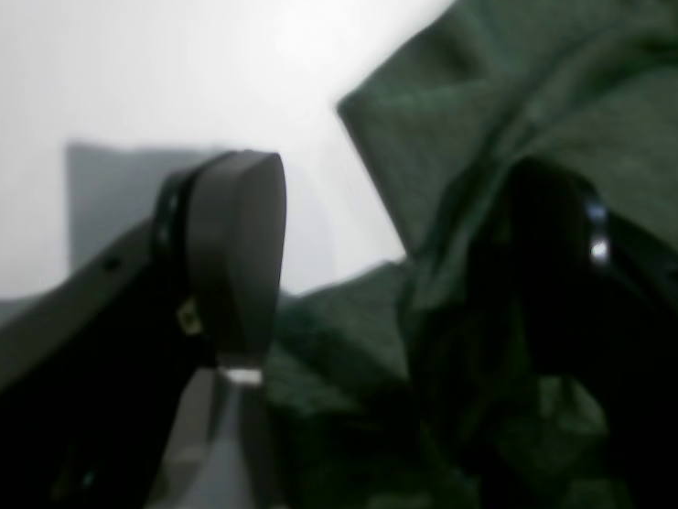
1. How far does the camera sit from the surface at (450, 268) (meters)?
~0.114 m
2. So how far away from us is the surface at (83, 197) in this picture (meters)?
~0.123 m
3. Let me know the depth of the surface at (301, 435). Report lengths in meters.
~0.117 m
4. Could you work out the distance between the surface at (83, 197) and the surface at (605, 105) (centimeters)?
~12.3 cm
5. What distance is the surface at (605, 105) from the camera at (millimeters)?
~110 mm
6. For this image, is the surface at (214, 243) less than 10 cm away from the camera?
yes
